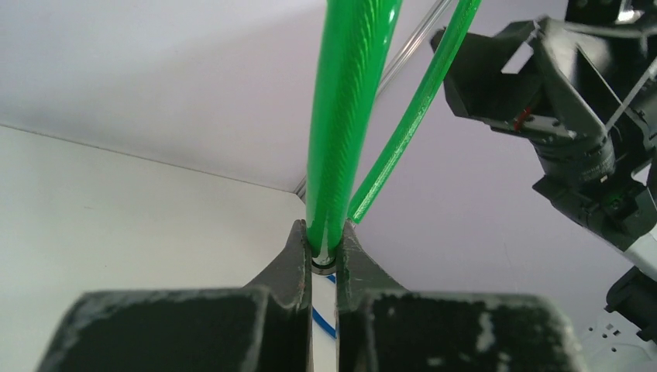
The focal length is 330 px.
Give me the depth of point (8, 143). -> Roughly 48.1 cm from the viewpoint.
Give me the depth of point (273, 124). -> Roughly 89.6 cm from the viewpoint.
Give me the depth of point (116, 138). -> Roughly 65.0 cm from the viewpoint.
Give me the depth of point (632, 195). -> Roughly 29.0 cm from the viewpoint.
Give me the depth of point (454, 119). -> Roughly 93.8 cm from the viewpoint.
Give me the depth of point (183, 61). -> Roughly 64.2 cm from the viewpoint.
